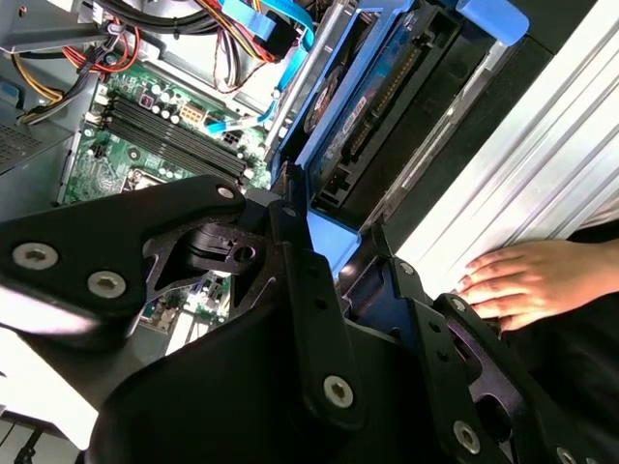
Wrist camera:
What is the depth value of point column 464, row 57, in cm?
12.1cm
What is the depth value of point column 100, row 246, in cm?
7.1cm
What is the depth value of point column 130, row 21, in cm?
26.0cm
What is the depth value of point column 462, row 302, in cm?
12.4cm
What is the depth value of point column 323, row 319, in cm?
7.8cm
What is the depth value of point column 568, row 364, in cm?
63.2cm
